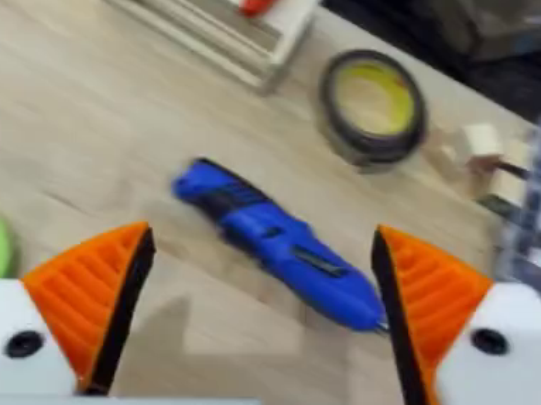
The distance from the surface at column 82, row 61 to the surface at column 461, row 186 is 0.384 meters.
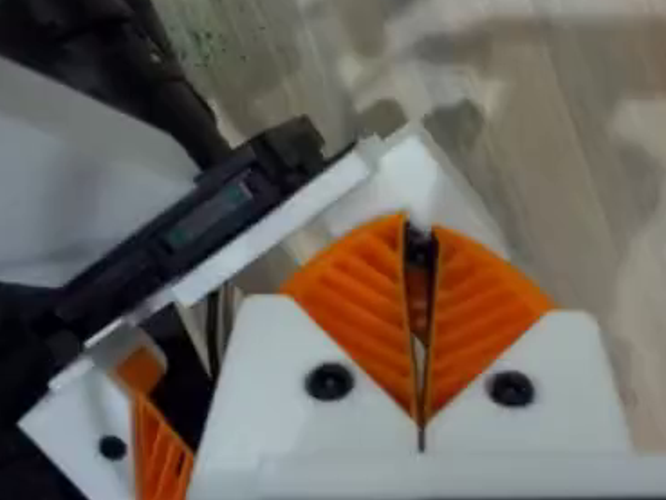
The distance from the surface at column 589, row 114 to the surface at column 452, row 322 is 0.218 meters.
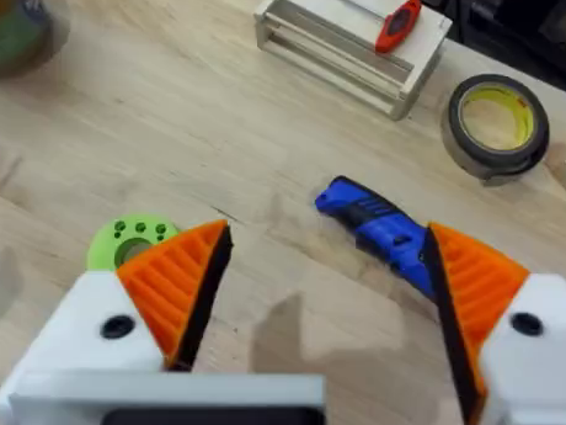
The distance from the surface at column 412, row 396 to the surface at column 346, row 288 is 0.113 meters.
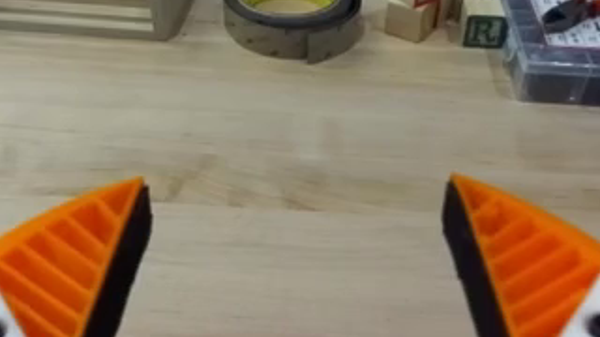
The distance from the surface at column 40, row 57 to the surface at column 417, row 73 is 0.287 meters.
